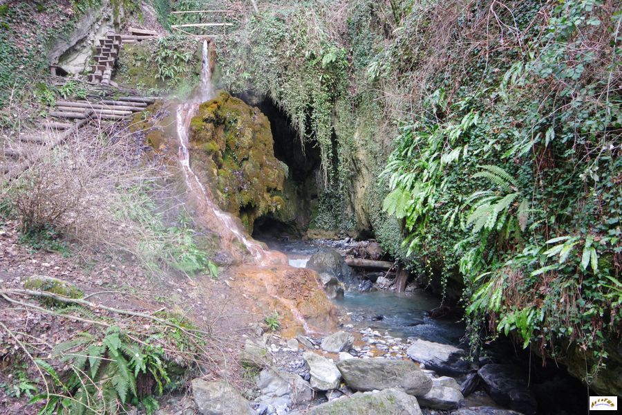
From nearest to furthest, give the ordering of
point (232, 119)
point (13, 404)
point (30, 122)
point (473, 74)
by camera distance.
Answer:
point (13, 404) < point (473, 74) < point (30, 122) < point (232, 119)

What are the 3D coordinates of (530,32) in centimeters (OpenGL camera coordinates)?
(312, 249, -559)

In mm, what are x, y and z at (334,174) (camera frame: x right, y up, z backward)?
(839, 1190, -14242)

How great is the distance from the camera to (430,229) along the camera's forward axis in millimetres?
6000

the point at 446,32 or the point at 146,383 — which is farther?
the point at 446,32

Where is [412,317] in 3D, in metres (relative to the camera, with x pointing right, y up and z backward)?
(2.19, -2.37, -8.45)

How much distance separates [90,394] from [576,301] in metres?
5.03

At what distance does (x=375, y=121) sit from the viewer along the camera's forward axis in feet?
34.3

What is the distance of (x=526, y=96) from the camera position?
15.8 feet

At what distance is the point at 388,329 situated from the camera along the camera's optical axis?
25.6 ft

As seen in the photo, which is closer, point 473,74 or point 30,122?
point 473,74

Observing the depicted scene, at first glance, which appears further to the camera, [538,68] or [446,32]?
[446,32]

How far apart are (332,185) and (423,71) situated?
7790mm

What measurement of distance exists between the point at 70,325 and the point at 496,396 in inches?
217

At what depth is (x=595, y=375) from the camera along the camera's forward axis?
373 centimetres

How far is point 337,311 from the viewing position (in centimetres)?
841

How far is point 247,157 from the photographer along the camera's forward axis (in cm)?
1152

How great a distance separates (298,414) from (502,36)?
593cm

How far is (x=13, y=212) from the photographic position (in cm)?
620

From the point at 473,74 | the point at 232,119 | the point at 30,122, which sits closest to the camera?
the point at 473,74

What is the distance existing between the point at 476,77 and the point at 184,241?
19.9 feet

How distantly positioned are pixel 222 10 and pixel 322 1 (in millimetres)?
4817

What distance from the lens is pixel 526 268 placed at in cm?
418
